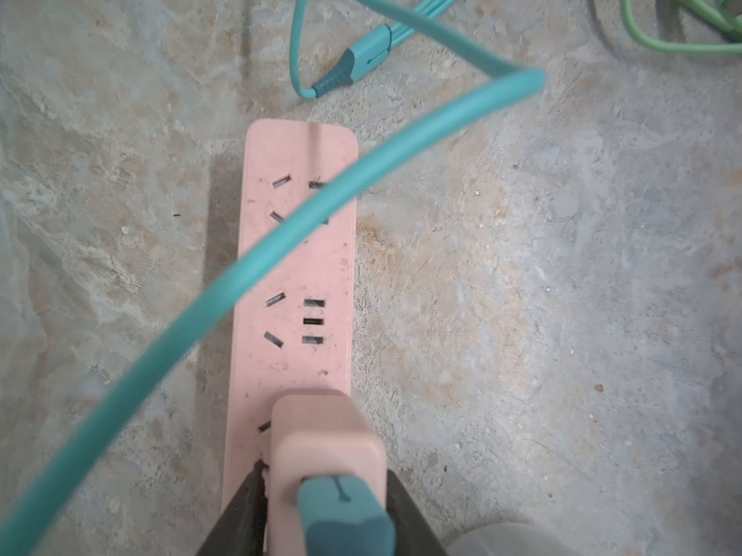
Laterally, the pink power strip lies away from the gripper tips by 1.1 centimetres to the left.
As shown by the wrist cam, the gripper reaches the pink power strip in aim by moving up.
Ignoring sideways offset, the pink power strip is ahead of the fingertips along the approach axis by 3.7 centimetres.
